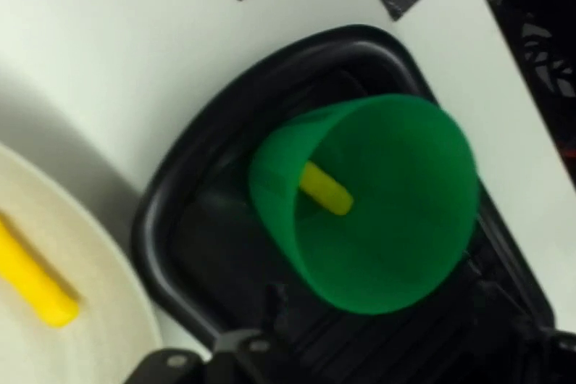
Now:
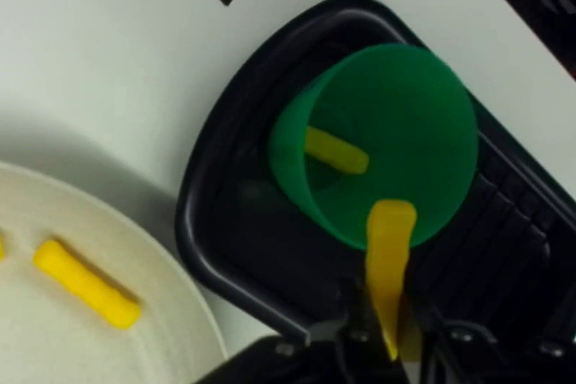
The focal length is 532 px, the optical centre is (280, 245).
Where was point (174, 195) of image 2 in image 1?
[138, 193]
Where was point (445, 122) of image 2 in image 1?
[442, 186]
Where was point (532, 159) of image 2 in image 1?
[510, 236]
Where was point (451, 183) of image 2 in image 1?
[435, 251]
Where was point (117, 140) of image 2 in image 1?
[91, 120]
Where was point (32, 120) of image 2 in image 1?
[0, 76]
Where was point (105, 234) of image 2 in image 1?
[54, 221]
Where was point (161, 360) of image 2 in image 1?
[86, 366]
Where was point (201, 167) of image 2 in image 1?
[178, 173]
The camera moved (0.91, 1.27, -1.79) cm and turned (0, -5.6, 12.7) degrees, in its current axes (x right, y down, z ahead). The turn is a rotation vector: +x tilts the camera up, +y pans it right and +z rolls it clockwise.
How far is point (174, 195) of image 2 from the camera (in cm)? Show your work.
Same point in image 1: (138, 193)
Lens distortion: small
With the camera's turn undone = (138, 193) rotated by (0, 5.6, -12.7) degrees = (184, 220)
Disparity in y = 220 − 195 = 25 px
Pixels from centre = 220 − 245 = -25 px
Depth = (focal length × move down − pixels from centre × move ahead) / disparity = (532 × 1.27 − (-25) × (-1.79)) / 25 = (675.64 − 44.75) / 25 = 630.89 / 25 = 25.2 cm
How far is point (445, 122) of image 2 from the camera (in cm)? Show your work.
Same point in image 1: (442, 186)
Lens distortion: small
With the camera's turn undone = (442, 186) rotated by (0, 5.6, -12.7) degrees = (482, 143)
Disparity in x = 482 − 445 = 37 px
Pixels from centre = 482 − 280 = 202 px
Depth = (focal length × move right − pixels from centre × move ahead) / disparity = (532 × 0.91 − 202 × (-1.79)) / 37 = (484.12 − (-361.58)) / 37 = 845.7 / 37 = 22.9 cm
